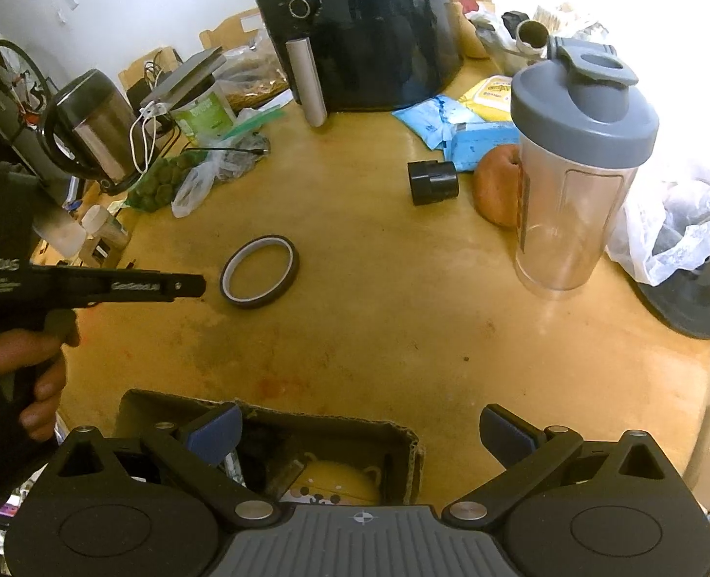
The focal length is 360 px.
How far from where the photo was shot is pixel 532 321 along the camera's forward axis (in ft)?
0.888

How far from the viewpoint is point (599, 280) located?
0.272 metres

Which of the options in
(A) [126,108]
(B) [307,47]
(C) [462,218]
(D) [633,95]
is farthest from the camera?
(A) [126,108]

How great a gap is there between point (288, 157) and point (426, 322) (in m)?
0.325

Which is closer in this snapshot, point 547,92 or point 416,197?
point 547,92

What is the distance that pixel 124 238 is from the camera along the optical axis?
49.7 cm

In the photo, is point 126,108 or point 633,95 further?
point 126,108

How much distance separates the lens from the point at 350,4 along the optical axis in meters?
0.353

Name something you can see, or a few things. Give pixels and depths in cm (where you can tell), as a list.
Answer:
- shaker bottle (579, 175): 16.5 cm
- cardboard box (406, 448)

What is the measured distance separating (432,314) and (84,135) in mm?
707

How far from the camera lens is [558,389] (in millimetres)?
235

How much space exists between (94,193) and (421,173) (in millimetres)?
795

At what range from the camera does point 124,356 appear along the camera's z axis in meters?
0.373

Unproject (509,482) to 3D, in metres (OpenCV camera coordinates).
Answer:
(0.031, 0.038, 0.061)

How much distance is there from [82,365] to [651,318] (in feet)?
2.146

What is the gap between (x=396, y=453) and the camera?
0.736 feet

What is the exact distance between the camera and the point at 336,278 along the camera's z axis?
34.6cm

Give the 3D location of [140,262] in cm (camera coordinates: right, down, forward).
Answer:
(-30.8, -4.2, 46.1)
